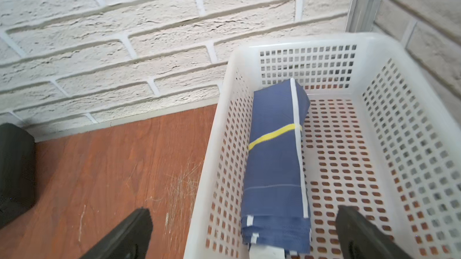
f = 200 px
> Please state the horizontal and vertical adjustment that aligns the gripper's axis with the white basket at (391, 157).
The in-plane displacement from the gripper axis to the white basket at (391, 157) amounts to 200 millimeters right and 91 millimeters down.
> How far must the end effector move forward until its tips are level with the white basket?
The forward offset of the white basket from the gripper's fingertips along the gripper's axis is 157 millimeters.
